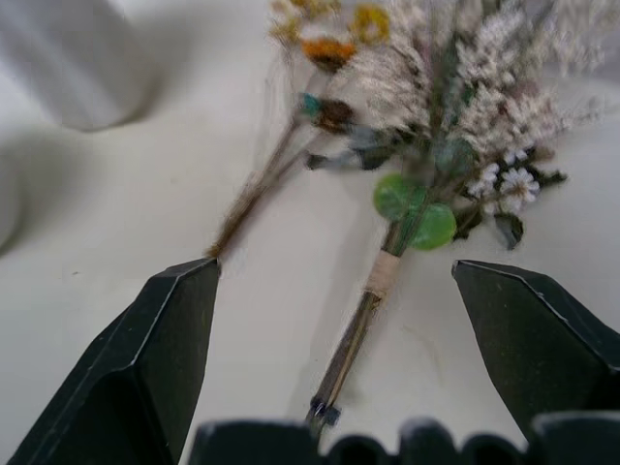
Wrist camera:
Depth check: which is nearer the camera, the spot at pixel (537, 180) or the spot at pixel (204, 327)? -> The spot at pixel (204, 327).
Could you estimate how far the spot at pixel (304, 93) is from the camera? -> 24.1 centimetres.
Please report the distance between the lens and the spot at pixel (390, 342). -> 19.5 centimetres.
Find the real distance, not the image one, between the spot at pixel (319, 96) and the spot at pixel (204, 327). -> 18.9 centimetres.
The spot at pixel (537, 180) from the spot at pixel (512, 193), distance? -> 1.5 centimetres.
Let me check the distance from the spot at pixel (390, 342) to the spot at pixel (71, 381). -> 16.3 centimetres.
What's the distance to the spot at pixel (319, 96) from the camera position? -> 24.3 centimetres.
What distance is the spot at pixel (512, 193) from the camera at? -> 20.4 centimetres.
